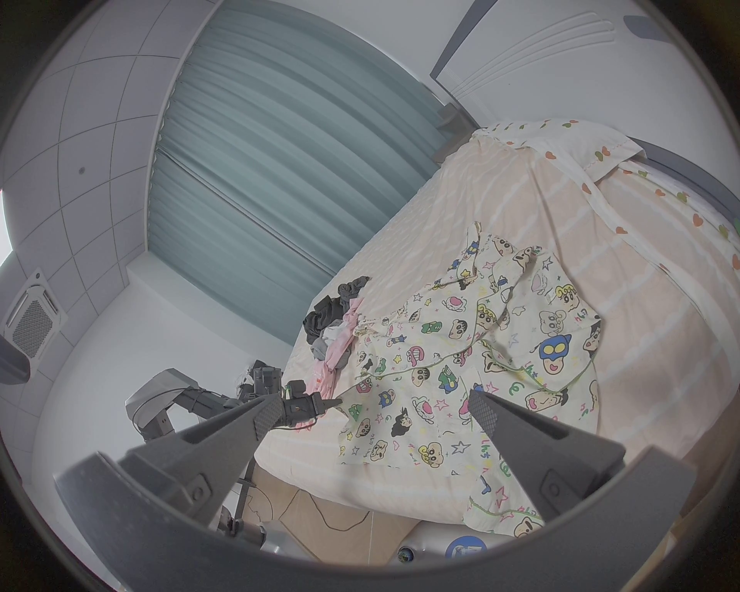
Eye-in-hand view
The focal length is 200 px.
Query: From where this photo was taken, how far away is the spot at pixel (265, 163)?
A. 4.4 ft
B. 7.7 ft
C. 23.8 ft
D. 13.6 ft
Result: A.
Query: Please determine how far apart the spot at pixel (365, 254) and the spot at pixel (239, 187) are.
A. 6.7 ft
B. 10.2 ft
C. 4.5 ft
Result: C.
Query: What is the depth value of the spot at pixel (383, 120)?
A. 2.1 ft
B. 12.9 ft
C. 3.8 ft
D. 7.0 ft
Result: C.
